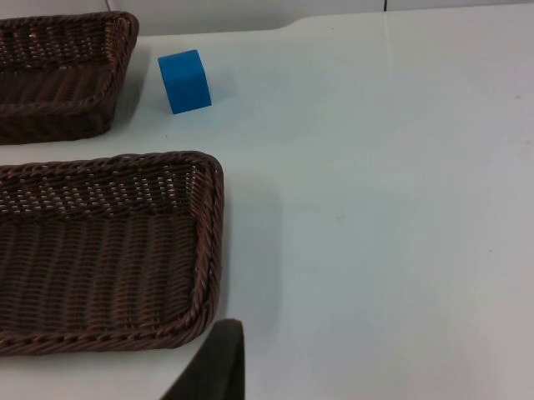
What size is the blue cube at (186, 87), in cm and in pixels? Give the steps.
Physical size ≈ 6.6 cm
Edges: (178, 53), (192, 109)
Size in the image = √((192 − 178)² + (109 − 53)²) = 58 px
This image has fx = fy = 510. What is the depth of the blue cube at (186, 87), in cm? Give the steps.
Depth = focal length × physical size ÷ size in the image = 510 × 6.6 ÷ 58 = 58.0 cm
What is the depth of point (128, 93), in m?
0.658
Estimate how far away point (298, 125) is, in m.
0.586
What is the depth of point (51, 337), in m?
0.377
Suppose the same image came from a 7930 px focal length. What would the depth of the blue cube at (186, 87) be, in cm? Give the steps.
Depth = focal length × physical size ÷ size in the image = 7930 × 6.6 ÷ 58 = 902.4 cm
